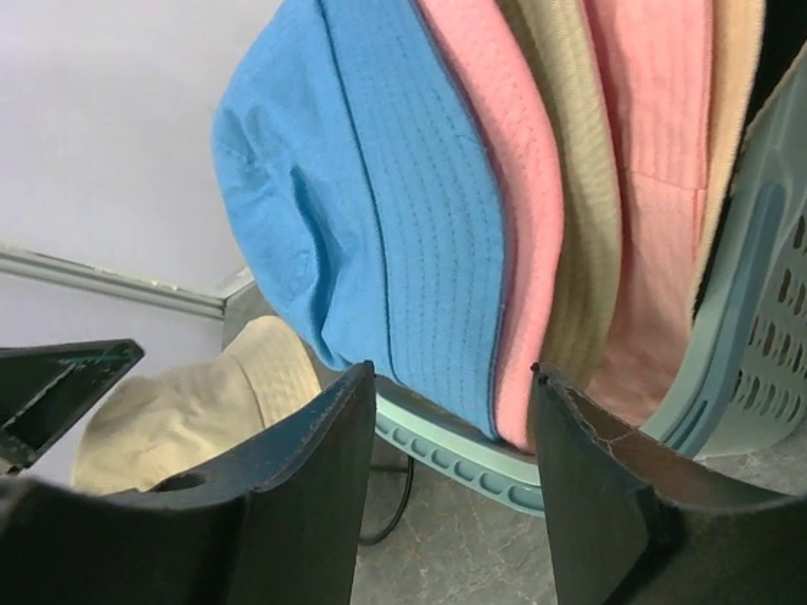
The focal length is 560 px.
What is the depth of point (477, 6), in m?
0.159
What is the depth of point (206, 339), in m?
0.979
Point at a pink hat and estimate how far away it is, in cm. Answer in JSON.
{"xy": [474, 35], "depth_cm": 16.5}
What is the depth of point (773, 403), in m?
0.236
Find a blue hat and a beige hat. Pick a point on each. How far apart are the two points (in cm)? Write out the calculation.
Blue hat: pixel (359, 186), depth ≈ 21.1 cm
Beige hat: pixel (167, 423), depth ≈ 36.7 cm
Gap across the image ≈ 19.5 cm
Depth gap = 36.7 − 21.1 = 15.6 cm
Distance = √(gap across the image² + depth gap²) = √(19.5² + 15.6²) = 25.0 cm
